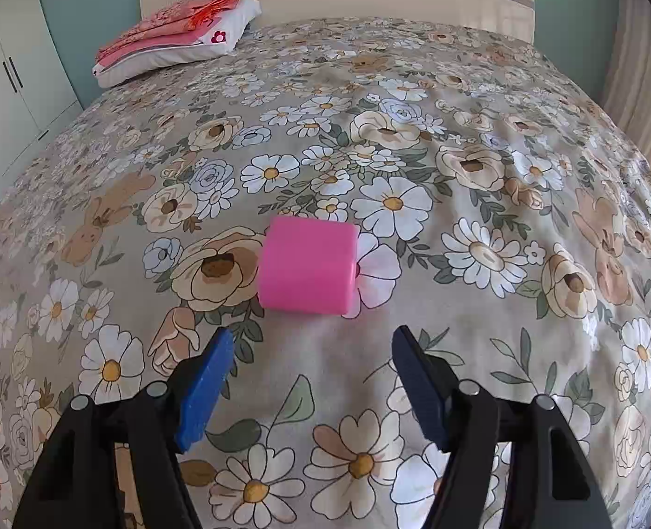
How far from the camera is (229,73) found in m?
0.527

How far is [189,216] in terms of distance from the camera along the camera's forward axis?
26.1 centimetres

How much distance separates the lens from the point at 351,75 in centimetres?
43.3

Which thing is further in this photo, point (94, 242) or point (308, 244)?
point (94, 242)

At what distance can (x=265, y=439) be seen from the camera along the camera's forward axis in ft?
0.458

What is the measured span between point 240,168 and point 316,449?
28.0 centimetres

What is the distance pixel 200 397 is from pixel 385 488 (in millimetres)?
116

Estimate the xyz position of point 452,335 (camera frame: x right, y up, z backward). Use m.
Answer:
(0.084, -0.047, -0.171)

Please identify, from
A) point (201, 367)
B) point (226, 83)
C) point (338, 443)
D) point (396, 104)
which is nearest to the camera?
point (201, 367)

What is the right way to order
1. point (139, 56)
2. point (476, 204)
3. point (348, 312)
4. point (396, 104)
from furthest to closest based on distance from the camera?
point (139, 56), point (396, 104), point (476, 204), point (348, 312)

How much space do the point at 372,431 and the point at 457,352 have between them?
73 millimetres

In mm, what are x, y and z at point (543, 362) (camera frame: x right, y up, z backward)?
(155, -69, -149)

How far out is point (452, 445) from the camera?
6.3 centimetres

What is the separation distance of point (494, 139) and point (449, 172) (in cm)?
12.2

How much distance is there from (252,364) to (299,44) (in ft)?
2.642

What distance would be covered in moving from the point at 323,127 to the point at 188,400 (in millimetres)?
334

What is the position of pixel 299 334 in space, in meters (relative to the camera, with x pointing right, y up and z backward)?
(-0.016, -0.044, -0.178)

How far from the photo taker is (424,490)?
115 mm

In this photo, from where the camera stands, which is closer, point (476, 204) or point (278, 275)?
point (278, 275)

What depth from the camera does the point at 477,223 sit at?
0.223 meters

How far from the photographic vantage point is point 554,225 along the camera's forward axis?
215mm

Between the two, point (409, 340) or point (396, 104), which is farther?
point (396, 104)

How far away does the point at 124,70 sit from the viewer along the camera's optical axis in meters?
0.677
